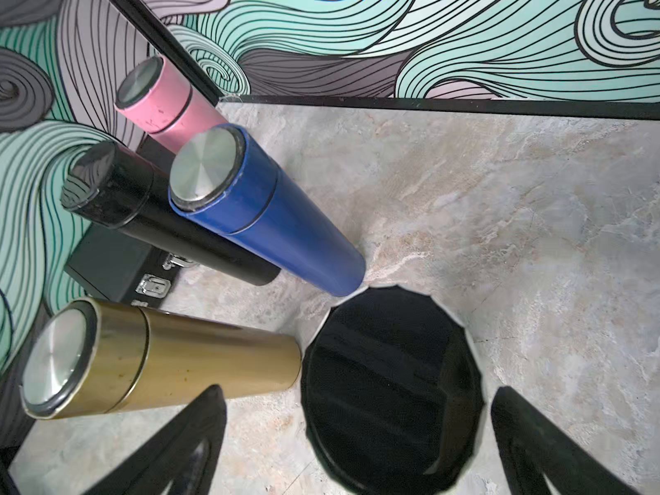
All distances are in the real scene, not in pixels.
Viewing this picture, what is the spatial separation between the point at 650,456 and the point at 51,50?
877 mm

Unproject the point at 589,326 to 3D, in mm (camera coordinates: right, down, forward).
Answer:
(241, 69, 237)

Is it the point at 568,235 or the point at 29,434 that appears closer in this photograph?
the point at 568,235

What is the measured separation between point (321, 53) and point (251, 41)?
0.141 meters

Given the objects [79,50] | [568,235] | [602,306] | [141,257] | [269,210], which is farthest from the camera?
[79,50]

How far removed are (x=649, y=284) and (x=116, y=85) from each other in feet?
2.736

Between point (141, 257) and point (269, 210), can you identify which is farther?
point (141, 257)

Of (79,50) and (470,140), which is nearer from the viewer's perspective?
(470,140)

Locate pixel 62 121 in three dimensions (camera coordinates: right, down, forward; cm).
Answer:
(-45.4, -20.1, 51.6)

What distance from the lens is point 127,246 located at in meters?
0.488

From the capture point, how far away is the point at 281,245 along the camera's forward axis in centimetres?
23.6

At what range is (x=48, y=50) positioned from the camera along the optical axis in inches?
19.11

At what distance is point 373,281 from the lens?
1.126ft

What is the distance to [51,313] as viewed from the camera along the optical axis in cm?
56.0

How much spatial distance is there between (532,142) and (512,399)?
1.145 feet

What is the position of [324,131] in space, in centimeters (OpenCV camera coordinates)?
(-0.6, -18.4, 47.3)

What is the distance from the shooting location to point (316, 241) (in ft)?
0.868

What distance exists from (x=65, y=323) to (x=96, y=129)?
0.519 m

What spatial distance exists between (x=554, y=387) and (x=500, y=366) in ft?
0.146

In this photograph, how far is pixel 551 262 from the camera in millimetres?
267

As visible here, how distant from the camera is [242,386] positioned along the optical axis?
0.276 meters

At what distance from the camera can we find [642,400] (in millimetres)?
206

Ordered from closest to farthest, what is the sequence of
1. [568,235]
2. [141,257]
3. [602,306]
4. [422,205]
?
[602,306], [568,235], [422,205], [141,257]
